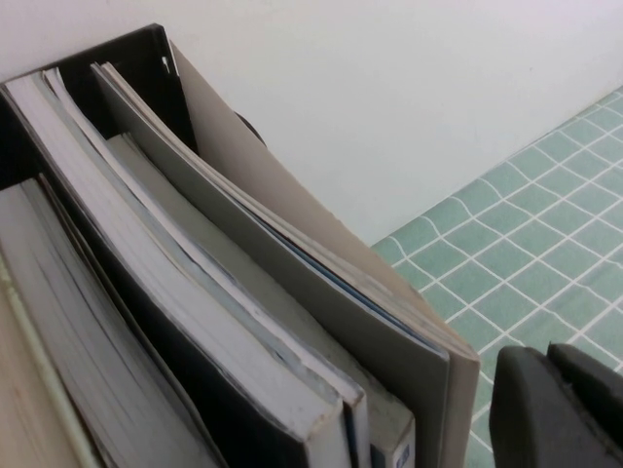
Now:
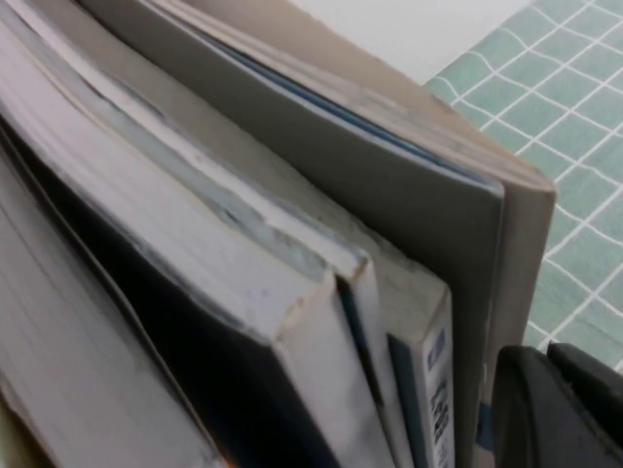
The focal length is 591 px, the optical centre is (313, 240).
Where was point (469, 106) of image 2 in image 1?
[415, 267]
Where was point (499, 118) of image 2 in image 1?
[440, 281]
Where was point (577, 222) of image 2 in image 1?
hidden
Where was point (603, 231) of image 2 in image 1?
hidden
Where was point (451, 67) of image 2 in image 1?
[401, 230]
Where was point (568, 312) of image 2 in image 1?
hidden
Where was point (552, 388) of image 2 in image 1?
on the gripper
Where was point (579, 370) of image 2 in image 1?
on the gripper
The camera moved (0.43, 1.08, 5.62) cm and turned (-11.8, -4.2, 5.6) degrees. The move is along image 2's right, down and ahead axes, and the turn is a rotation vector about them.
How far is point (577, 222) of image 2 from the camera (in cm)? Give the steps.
Same point in image 1: hidden, so can't triangulate
Depth: about 48.7 cm
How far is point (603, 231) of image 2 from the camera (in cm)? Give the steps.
Same point in image 1: hidden, so can't triangulate
Depth: about 47.8 cm
